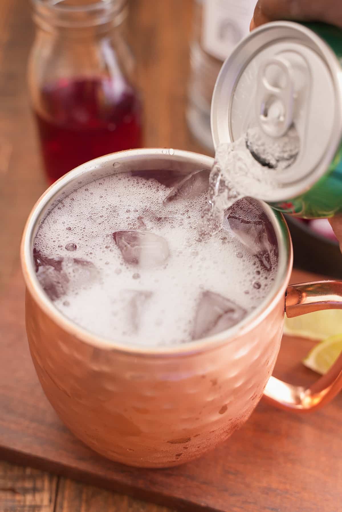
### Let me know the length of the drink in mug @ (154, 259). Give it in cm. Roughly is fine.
About 8 cm.

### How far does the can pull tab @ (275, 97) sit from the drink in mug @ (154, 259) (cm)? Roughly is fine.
About 6 cm.

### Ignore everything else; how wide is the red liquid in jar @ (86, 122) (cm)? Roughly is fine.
About 5 cm.

